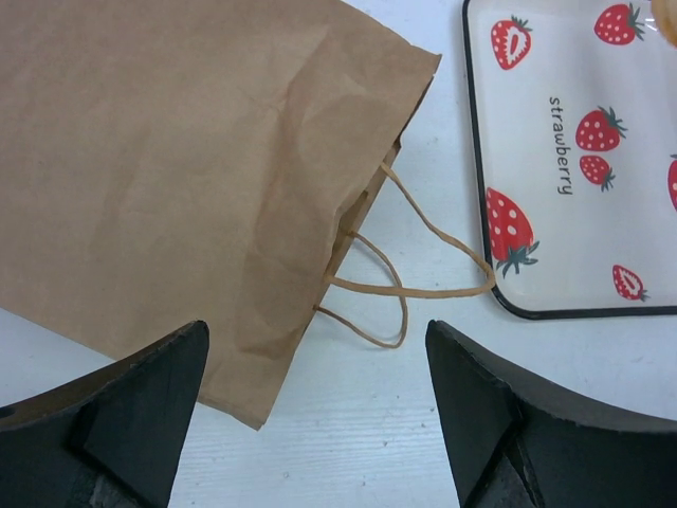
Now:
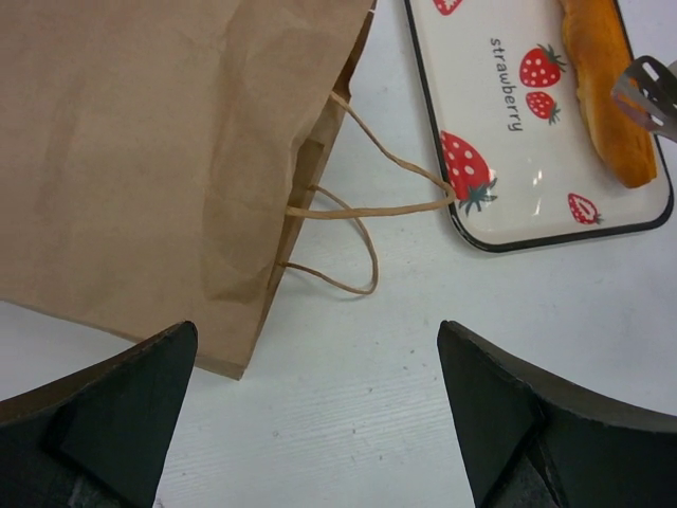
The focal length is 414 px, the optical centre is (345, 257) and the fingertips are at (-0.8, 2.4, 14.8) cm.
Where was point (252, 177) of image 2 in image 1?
[294, 240]
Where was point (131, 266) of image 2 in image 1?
[170, 311]
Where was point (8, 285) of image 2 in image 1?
[57, 318]
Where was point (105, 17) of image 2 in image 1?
[176, 72]
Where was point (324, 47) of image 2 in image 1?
[379, 116]
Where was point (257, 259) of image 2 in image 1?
[290, 320]
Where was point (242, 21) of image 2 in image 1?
[303, 83]
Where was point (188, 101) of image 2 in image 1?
[242, 157]
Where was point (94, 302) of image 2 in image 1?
[132, 343]
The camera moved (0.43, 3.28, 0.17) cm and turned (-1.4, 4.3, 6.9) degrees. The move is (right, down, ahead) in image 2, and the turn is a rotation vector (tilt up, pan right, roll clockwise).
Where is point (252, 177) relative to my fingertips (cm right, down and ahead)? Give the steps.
In image 1: (294, 240)
Lens distortion: small
With the camera's turn undone = (294, 240) rotated by (1.4, -4.3, -6.9) degrees = (260, 238)
Parallax in y = 238 - 177 = 61 px
Pixels from centre = 238 - 257 = -19 px
Depth = (focal length · move down - pixels from centre · move ahead) / parallax = (414 · 3.28 - (-19) · 0.17) / 61 = (1357.92 - (-3.23)) / 61 = 1361.15 / 61 = 22.3 cm
Right of the camera = (x - centre x) · depth / focal length = (252 - 345) · 22.3 / 414 = -5.0 cm
Down from the camera = (y - centre y) · depth / focal length = (177 - 257) · 22.3 / 414 = -4.3 cm
Offset = (right, down, depth) - fingertips = (-5.0, -4.3, 22.3) - (-0.8, 2.4, 14.8) = (-4.2, -6.7, 7.5) cm
Would the fingertips close on that exact spot? no
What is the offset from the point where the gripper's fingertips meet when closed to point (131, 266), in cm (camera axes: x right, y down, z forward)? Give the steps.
In image 1: (170, 311)
Lens distortion: small
With the camera's turn undone = (170, 311) rotated by (1.4, -4.3, -6.9) degrees = (140, 326)
Parallax in y = 326 - 266 = 60 px
Pixels from centre = 326 - 257 = 69 px
Depth = (focal length · move down - pixels from centre · move ahead) / parallax = (414 · 3.28 - 69 · 0.17) / 60 = (1357.92 - 11.73) / 60 = 1346.19 / 60 = 22.4 cm
Right of the camera = (x - centre x) · depth / focal length = (131 - 345) · 22.4 / 414 = -11.6 cm
Down from the camera = (y - centre y) · depth / focal length = (266 - 257) · 22.4 / 414 = 0.5 cm
Offset = (right, down, depth) - fingertips = (-11.6, 0.5, 22.4) - (-0.8, 2.4, 14.8) = (-10.8, -1.9, 7.6) cm
Would the fingertips close on that exact spot? no
